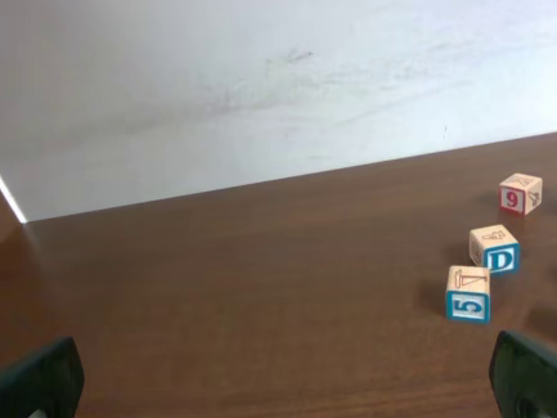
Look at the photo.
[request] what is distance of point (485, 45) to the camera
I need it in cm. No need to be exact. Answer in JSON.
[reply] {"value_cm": 53}
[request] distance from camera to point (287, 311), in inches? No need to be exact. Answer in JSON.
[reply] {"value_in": 15}
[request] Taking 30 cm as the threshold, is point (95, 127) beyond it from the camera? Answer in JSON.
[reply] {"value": true}
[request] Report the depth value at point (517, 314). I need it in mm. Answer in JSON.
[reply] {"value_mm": 314}
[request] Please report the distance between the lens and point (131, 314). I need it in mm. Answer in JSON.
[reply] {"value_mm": 428}
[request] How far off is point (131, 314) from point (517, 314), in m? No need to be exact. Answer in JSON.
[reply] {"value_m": 0.35}
